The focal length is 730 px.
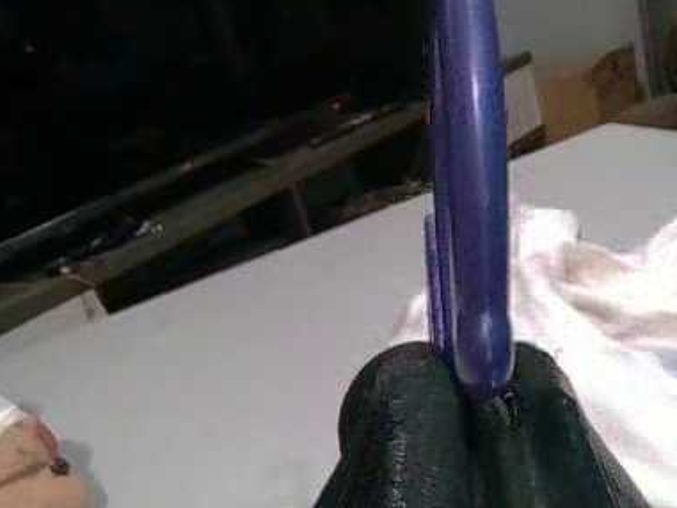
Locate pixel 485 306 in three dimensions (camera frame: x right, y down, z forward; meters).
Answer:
(0.016, 0.006, 0.078)

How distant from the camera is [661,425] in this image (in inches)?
10.57

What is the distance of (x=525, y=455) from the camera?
0.07 metres

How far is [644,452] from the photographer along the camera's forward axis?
0.26m

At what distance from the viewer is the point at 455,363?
0.267 feet

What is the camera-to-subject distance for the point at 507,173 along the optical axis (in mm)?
79

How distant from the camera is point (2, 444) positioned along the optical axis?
0.42 metres

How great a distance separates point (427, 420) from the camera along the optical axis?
73 millimetres

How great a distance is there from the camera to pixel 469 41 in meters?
0.08

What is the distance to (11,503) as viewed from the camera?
1.257ft
